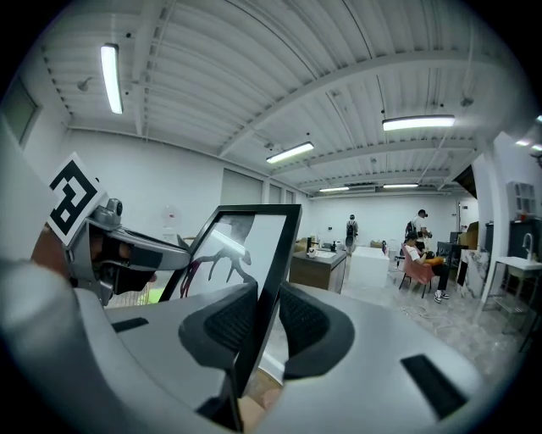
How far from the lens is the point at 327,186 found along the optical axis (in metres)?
4.339

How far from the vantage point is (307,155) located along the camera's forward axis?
293.3 cm

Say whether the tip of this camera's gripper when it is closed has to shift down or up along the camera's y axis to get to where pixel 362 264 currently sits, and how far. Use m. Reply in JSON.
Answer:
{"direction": "down", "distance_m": 0.770}

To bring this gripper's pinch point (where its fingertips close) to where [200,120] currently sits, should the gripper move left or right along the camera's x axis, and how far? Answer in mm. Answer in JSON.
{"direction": "left", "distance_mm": 1226}

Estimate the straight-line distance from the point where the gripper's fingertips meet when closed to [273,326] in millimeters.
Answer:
1420

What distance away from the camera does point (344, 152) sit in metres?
2.458

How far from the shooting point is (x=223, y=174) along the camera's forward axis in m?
3.081

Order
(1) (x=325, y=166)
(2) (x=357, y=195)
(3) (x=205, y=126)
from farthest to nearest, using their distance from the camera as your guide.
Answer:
(2) (x=357, y=195), (1) (x=325, y=166), (3) (x=205, y=126)

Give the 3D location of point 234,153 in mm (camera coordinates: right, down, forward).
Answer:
(-915, -1727, 2974)

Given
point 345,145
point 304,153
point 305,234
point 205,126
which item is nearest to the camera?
point 205,126

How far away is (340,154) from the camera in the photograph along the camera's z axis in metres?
2.534

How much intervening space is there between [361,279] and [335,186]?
336.8 centimetres

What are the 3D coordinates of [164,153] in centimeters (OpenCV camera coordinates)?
(-224.7, -144.5, 207.9)

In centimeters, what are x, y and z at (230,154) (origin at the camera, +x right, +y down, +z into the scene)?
(-99.4, -169.3, 294.6)

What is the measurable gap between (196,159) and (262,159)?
169.2cm

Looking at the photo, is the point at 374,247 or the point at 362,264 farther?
the point at 374,247

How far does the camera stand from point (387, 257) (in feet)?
6.099

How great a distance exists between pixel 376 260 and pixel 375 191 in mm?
3114

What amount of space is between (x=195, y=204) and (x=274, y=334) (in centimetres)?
280.7

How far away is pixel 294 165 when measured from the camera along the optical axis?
3431 millimetres

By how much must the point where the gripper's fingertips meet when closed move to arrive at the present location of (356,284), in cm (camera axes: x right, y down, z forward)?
(162.8, 113.1, 189.0)

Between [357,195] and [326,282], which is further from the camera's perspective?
[357,195]

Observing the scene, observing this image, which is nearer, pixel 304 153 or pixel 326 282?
pixel 326 282

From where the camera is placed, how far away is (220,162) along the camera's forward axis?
3006 millimetres

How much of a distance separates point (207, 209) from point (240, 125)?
196.2 centimetres

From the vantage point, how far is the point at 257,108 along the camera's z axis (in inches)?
61.63

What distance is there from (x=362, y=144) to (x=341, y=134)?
59.9cm
